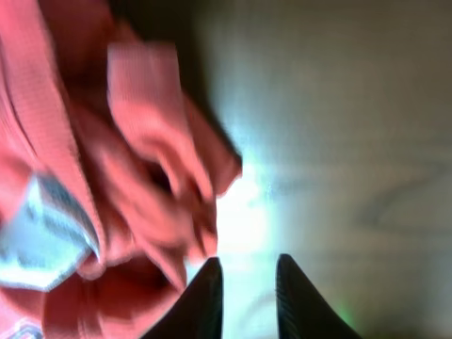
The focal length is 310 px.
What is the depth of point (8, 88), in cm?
10.1
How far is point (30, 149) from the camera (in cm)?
10.7
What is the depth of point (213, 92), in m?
0.156
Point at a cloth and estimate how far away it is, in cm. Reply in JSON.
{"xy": [72, 108], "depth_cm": 10.8}
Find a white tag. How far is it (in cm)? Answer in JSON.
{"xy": [40, 245], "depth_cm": 12.2}
